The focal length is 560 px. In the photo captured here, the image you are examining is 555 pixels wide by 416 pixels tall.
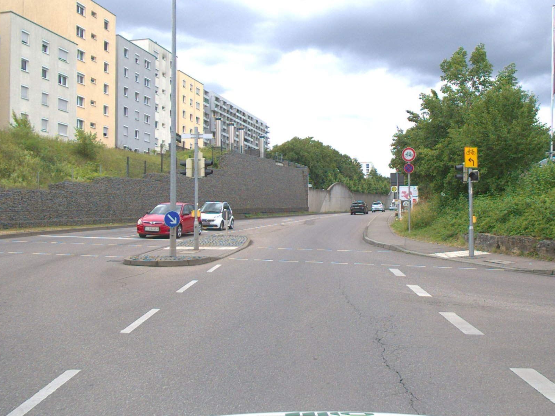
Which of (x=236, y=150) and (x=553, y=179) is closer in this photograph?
(x=553, y=179)

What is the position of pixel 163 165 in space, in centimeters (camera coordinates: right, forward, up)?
(-887, 4386, 312)

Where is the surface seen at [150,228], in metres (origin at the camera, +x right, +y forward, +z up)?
(-5.27, 23.45, -0.83)

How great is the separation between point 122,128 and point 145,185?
42.8 m

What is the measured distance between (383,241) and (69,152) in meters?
24.7

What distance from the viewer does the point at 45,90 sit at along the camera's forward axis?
6015 centimetres

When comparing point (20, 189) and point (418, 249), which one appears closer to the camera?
point (418, 249)

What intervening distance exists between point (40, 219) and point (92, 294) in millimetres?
20633

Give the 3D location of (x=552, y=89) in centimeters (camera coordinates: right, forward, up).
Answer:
(1306, 2606, 536)

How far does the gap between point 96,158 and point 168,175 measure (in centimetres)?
531

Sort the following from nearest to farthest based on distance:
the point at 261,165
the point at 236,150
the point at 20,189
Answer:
1. the point at 20,189
2. the point at 236,150
3. the point at 261,165

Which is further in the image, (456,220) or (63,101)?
(63,101)

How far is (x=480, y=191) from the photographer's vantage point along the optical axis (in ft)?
80.5

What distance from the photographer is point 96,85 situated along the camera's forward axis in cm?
7029

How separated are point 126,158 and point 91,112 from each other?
98.8 feet

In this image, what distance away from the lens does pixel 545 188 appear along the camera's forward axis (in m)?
19.2

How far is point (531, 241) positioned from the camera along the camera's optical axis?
1718 centimetres

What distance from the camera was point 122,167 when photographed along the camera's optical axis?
40080mm

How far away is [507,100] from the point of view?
872 inches

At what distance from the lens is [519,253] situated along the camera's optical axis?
17448mm

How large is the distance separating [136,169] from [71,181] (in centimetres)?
804

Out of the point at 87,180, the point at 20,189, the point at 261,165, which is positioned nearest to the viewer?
the point at 20,189

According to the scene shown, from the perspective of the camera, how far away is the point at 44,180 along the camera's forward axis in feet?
105
